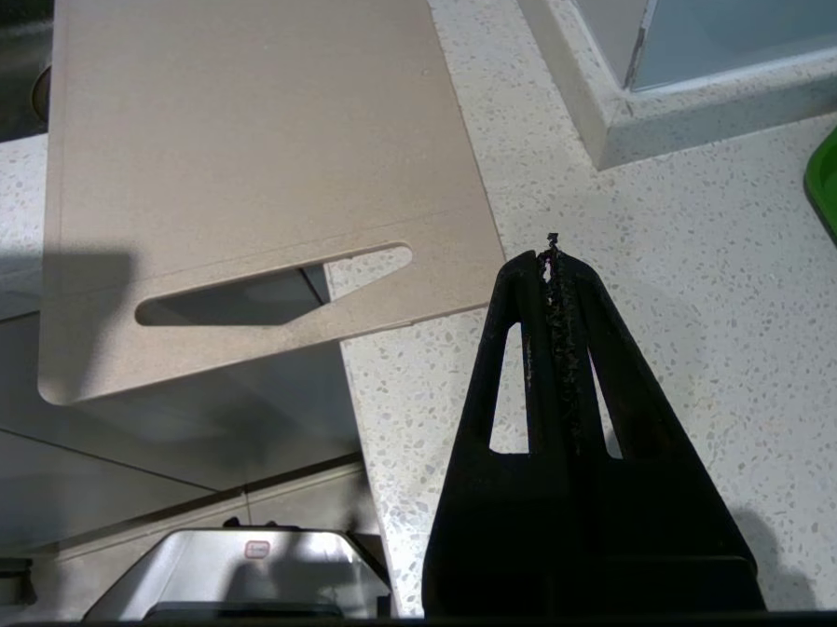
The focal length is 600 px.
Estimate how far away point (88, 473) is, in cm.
70.5
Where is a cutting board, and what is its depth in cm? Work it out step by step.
Pixel: (260, 153)
Opposite edges: (48, 180), (480, 180)
Size in the image = 480 - 48 = 432 px
Real size ≈ 24.0 cm
Depth = focal length * real size / size in the image = 600 * 24.0 / 432 = 33.3 cm
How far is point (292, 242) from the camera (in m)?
0.321
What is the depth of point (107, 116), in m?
0.343
